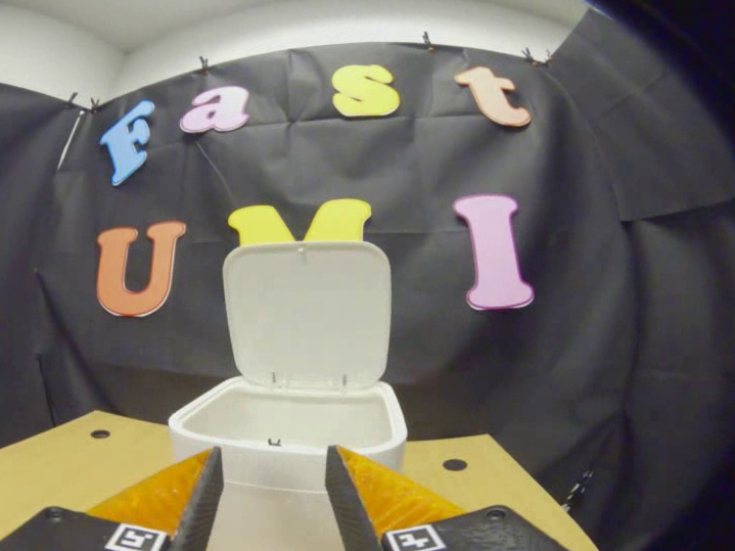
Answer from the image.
Comparing how far point x=447, y=459 and the bin at x=289, y=523 are from the camera, the nearer is the bin at x=289, y=523.
Comparing how far point x=172, y=515 and point x=502, y=240 are from the camera, the nearer is point x=172, y=515.
Point x=54, y=359 lies at a distance from point x=502, y=240 of about 134.6 cm.
Point x=439, y=380 lies at roughly 71.6 cm from the camera.
Point x=496, y=172 sits 76.1 cm from the camera.
The camera's distance to point x=54, y=359 comes out to 63.7 cm.
A straight line from the bin at x=289, y=523 to point x=439, y=380 would be 57.2 cm long.
Between point x=496, y=172 and point x=172, y=515, the distance is 89.4 cm.
